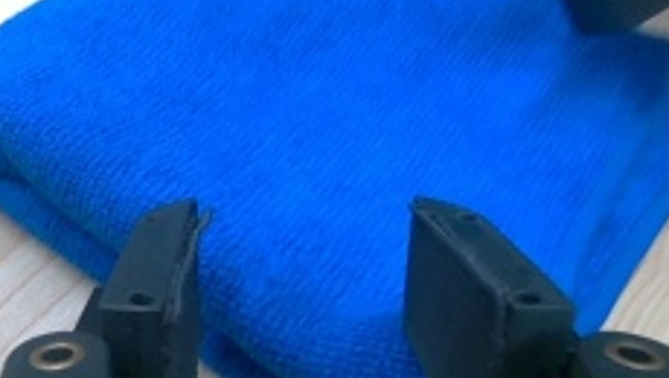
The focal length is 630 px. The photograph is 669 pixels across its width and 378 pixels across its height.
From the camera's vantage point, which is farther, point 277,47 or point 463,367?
point 277,47

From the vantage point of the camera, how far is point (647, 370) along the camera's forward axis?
0.223 feet

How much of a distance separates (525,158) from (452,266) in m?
0.087

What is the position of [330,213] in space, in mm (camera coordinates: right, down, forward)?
(-1, 5, 131)

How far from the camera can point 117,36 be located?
152 mm

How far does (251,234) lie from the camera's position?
126 millimetres

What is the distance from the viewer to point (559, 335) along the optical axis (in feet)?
0.244

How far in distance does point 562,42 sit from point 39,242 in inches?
6.02

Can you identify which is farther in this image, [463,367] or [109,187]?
[109,187]

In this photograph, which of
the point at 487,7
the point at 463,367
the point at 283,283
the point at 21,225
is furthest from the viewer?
the point at 487,7

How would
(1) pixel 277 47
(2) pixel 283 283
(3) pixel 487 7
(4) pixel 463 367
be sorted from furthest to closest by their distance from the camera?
(3) pixel 487 7
(1) pixel 277 47
(2) pixel 283 283
(4) pixel 463 367

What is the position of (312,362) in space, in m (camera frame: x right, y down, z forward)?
(-0.004, 0.031, 0.111)

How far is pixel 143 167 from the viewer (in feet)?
0.436

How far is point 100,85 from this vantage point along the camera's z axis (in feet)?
0.467

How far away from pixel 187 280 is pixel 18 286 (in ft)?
0.255

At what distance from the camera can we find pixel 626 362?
70mm

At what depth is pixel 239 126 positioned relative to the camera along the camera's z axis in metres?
0.148

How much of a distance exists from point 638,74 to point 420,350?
0.134 metres

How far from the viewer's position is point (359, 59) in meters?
0.169

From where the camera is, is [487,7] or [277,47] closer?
[277,47]

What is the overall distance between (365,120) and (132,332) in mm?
101

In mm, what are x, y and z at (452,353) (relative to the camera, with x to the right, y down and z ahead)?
(15, 22, 86)
